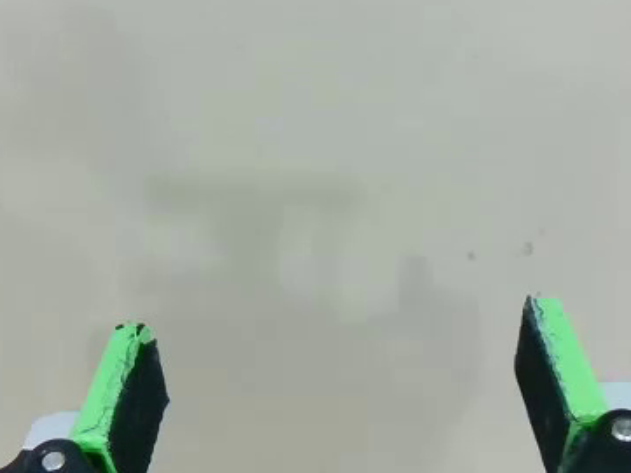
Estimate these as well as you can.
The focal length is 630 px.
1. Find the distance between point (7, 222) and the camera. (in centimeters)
I'd estimate 24.3 cm.
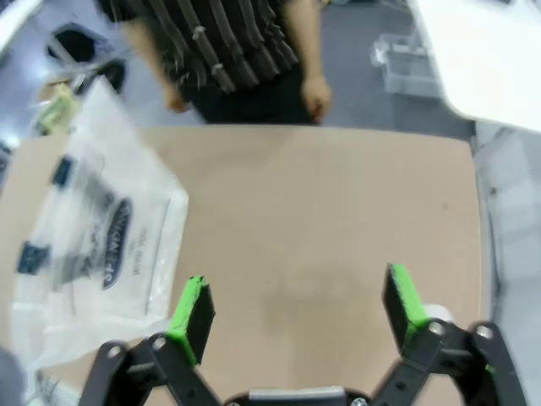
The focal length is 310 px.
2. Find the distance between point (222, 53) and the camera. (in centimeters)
I'd estimate 57.9 cm.
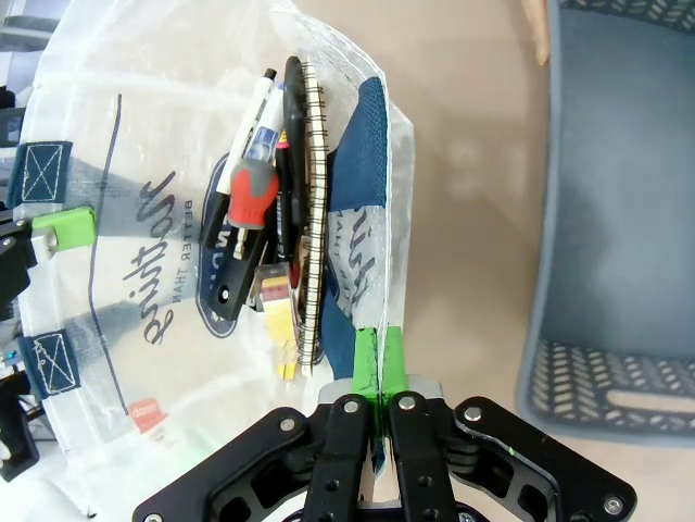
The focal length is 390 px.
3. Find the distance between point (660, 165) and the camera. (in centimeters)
I'd estimate 24.8 cm.
